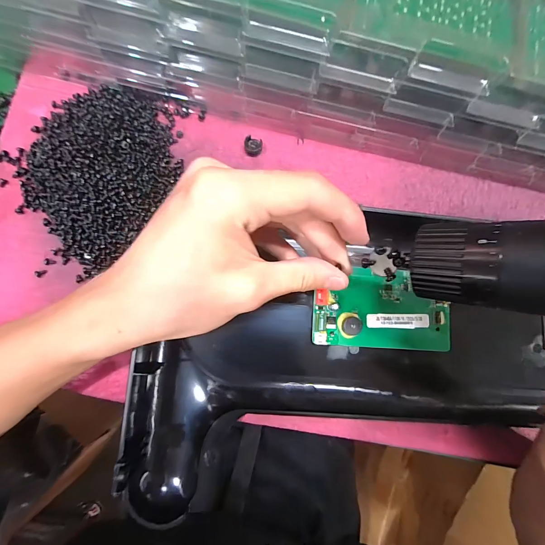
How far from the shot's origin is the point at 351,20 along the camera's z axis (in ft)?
0.610

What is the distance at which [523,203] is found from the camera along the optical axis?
0.864 feet

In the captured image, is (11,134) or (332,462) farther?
(332,462)

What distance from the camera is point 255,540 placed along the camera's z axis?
0.308 metres

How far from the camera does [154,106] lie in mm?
238

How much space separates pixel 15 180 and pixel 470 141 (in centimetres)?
34.5

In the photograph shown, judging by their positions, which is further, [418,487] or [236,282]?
[418,487]

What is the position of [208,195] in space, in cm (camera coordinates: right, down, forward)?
(-2.4, -2.9, 11.6)

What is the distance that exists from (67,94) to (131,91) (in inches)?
1.86

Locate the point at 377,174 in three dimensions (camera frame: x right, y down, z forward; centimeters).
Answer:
(8.8, -8.2, 25.4)

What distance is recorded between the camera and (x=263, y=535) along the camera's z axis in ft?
1.017

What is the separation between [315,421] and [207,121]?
251 millimetres

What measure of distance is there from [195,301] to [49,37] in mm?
226

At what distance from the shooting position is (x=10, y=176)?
0.222 meters

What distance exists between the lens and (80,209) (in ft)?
0.694

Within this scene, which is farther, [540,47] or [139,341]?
[540,47]

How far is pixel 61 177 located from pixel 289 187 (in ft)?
0.604

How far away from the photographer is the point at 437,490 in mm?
636

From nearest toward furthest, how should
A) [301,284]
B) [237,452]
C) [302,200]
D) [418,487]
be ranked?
[302,200]
[301,284]
[237,452]
[418,487]

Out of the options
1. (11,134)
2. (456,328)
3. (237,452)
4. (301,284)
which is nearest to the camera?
(301,284)

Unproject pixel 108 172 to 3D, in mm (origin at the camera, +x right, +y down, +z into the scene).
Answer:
(-116, -71, 214)

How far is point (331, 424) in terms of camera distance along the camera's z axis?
0.229 meters

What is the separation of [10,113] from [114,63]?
0.300 ft
